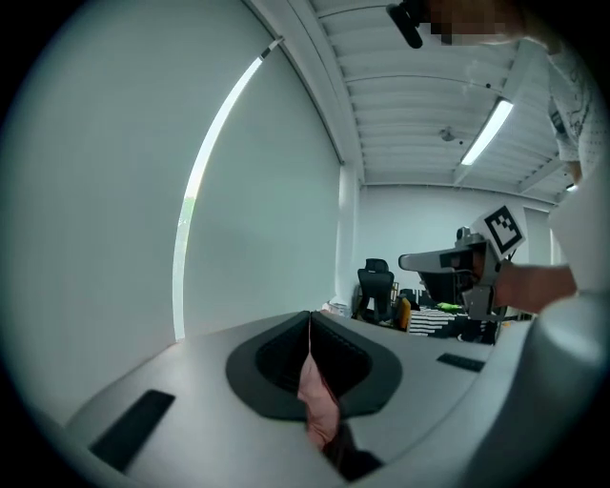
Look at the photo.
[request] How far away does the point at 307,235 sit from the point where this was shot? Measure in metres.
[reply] The camera is separated from the point at 307,235 by 1.070 metres.
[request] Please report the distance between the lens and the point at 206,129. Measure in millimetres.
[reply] The point at 206,129 sits 337 millimetres from the camera.
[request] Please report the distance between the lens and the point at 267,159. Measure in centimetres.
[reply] The camera is separated from the point at 267,159 by 62.9 centimetres.
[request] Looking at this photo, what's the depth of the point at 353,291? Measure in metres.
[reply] In camera coordinates, the point at 353,291 has a depth of 2.011 metres.
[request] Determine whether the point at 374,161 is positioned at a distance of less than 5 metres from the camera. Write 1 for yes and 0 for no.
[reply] 1
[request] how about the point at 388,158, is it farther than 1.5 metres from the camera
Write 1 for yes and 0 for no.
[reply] 1
